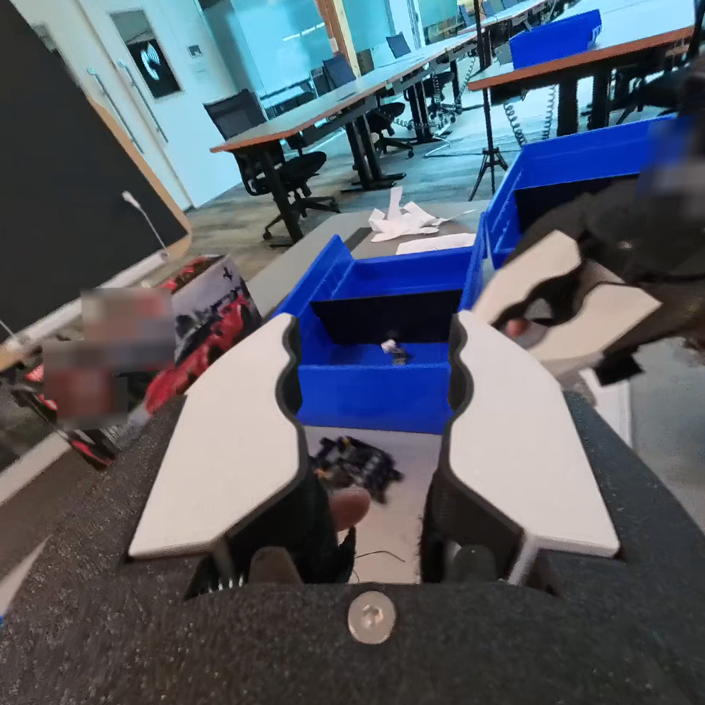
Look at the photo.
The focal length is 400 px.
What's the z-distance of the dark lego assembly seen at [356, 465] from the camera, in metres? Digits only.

0.375

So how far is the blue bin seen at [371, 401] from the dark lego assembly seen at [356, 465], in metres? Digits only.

0.063

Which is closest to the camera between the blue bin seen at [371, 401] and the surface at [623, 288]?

surface at [623, 288]

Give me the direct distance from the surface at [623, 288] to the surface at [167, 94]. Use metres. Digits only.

5.458

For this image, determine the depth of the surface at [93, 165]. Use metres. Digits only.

0.523

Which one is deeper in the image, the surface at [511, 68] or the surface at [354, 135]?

surface at [354, 135]

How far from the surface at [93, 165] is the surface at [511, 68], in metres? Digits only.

1.692

